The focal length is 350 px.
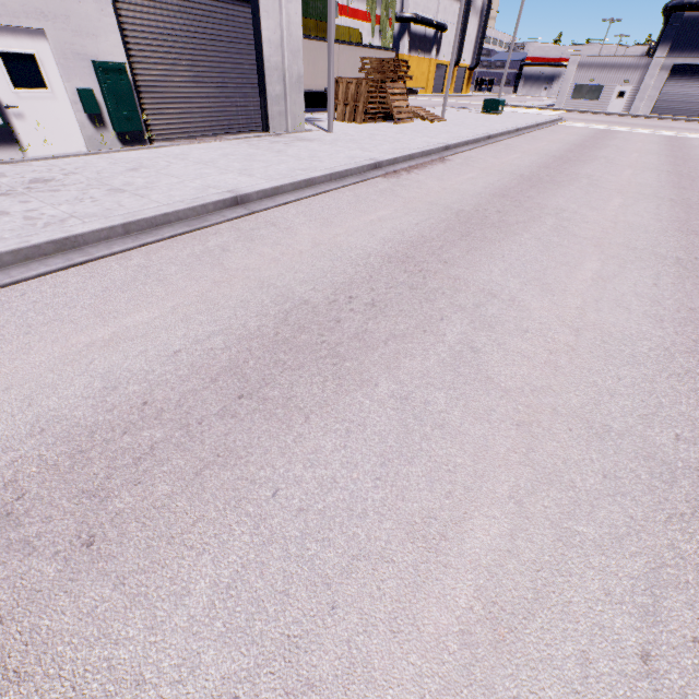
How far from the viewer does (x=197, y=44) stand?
11047 mm

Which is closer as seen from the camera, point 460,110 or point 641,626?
point 641,626

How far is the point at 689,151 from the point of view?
55.8 feet

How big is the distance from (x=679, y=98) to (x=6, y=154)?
5687 cm

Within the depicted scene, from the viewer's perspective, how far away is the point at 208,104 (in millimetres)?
12023

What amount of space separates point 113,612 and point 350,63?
31823 millimetres

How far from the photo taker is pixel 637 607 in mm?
1832

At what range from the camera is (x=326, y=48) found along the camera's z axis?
2277 centimetres

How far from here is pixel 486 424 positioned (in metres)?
2.78

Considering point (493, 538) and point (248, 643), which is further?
point (493, 538)

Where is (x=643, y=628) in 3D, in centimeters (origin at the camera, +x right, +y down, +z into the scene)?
(148, 141, 176)

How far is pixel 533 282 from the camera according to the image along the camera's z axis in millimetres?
4828

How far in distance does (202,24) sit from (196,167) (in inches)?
257

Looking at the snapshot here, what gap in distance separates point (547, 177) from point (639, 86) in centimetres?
4492

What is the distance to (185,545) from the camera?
197 cm

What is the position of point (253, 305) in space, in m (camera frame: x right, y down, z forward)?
(-1.10, -0.51, 4.03)

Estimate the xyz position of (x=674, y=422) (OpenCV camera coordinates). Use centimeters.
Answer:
(268, 60, 288)

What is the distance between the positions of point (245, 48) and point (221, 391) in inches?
577

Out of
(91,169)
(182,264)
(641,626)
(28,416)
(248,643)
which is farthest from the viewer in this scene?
(91,169)

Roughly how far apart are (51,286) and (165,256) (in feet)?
4.46

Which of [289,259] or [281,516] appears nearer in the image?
[281,516]

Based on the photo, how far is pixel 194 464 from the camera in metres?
2.38

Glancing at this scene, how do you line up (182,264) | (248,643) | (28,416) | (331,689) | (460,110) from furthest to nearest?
(460,110) → (182,264) → (28,416) → (248,643) → (331,689)
